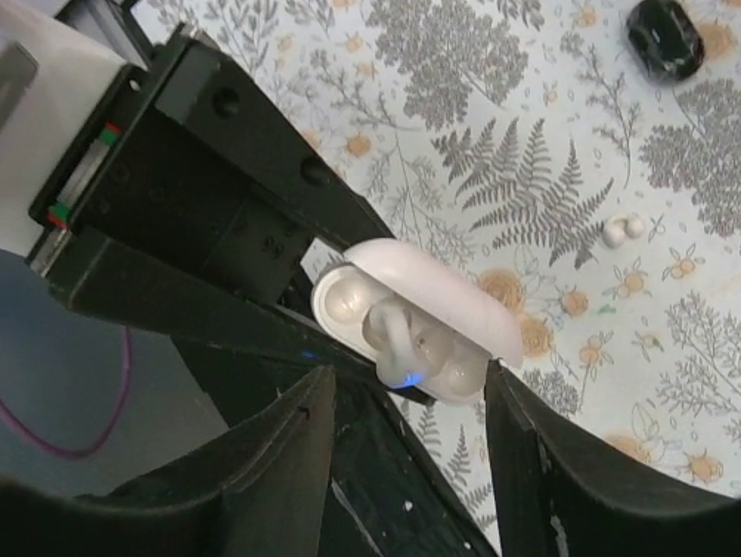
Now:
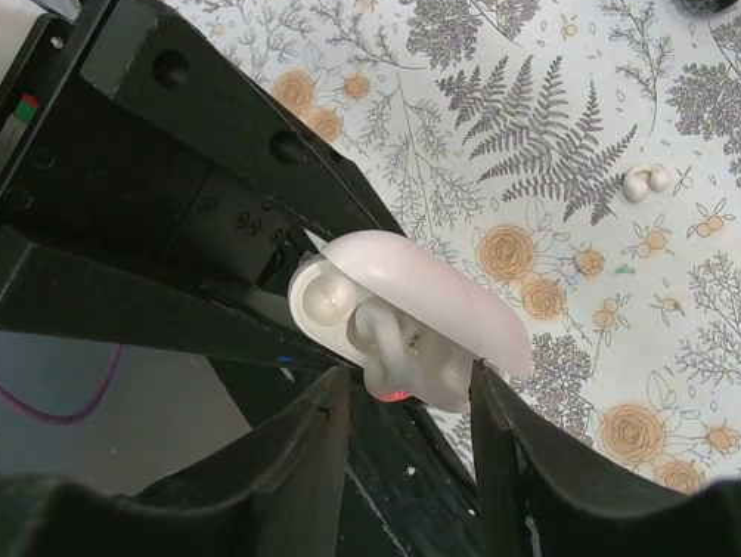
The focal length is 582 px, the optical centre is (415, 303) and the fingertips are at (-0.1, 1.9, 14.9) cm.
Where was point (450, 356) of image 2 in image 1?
[452, 357]
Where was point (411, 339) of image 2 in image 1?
[417, 341]
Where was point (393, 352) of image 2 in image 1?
[403, 347]
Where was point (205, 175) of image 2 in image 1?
[240, 201]
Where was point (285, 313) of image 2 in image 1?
[308, 315]
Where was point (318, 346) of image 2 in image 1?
[336, 343]
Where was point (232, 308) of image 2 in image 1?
[263, 308]
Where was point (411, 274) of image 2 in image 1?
[423, 274]
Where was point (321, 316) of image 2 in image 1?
[339, 318]
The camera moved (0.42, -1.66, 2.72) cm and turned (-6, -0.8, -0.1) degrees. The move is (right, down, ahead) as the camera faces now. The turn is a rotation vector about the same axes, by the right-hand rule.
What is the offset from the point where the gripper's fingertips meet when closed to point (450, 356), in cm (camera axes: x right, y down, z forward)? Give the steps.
Match in image 1: (452, 357)
Lens distortion: small
Corrected for the turn = (452, 357) rotated by (6, 0.8, 0.1) degrees = (460, 296)
Shift in y = 296 - 356 = -60 px
Pixels from centre = 296 - 303 = -7 px
Depth = (focal length × move down - pixels from centre × move ahead) / shift = (582 × (-1.66) - (-7) × 2.72) / (-60) = (-966.12 - (-19.04)) / (-60) = -947.08 / (-60) = 15.8 cm
Right of the camera = (x - centre x) × depth / focal length = (450 - 415) × 15.8 / 582 = 1.0 cm
Down from the camera = (y - centre y) × depth / focal length = (356 - 303) × 15.8 / 582 = 1.4 cm
From the fingertips = (right, down, depth) - fingertips = (1.0, 1.4, 15.8) - (-0.1, 1.9, 14.9) = (1.1, -0.5, 0.9) cm
Between the fingers? maybe
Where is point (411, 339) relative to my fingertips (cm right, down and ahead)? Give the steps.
Match in image 1: (417, 341)
Lens distortion: small
Corrected for the turn = (417, 341) rotated by (6, 0.8, 0.1) degrees = (425, 280)
Shift in y = 280 - 339 = -59 px
Pixels from centre = 280 - 303 = -23 px
Depth = (focal length × move down - pixels from centre × move ahead) / shift = (582 × (-1.66) - (-23) × 2.72) / (-59) = (-966.12 - (-62.56)) / (-59) = -903.56 / (-59) = 15.3 cm
Right of the camera = (x - centre x) × depth / focal length = (411 - 415) × 15.3 / 582 = -0.1 cm
Down from the camera = (y - centre y) × depth / focal length = (339 - 303) × 15.3 / 582 = 0.9 cm
From the fingertips = (right, down, depth) - fingertips = (-0.1, 0.9, 15.3) - (-0.1, 1.9, 14.9) = (0.0, -1.0, 0.4) cm
Between the fingers? maybe
